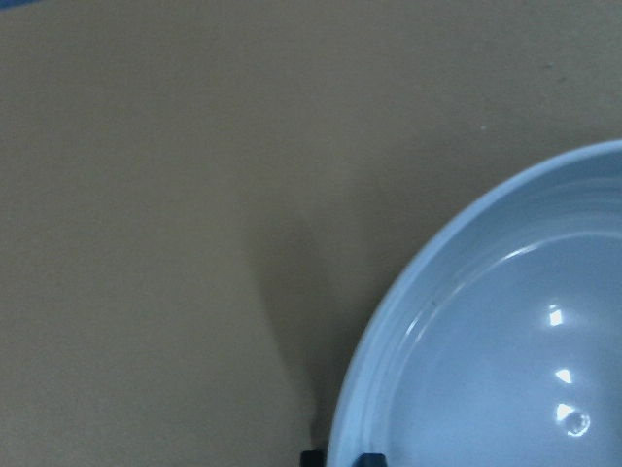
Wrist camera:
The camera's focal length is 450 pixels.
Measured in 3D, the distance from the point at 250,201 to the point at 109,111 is 0.057 m.
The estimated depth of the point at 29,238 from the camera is 0.154 m.
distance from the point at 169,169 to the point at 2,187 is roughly 0.055 m
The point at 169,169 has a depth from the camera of 0.160 m.
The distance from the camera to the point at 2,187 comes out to 0.152 m.
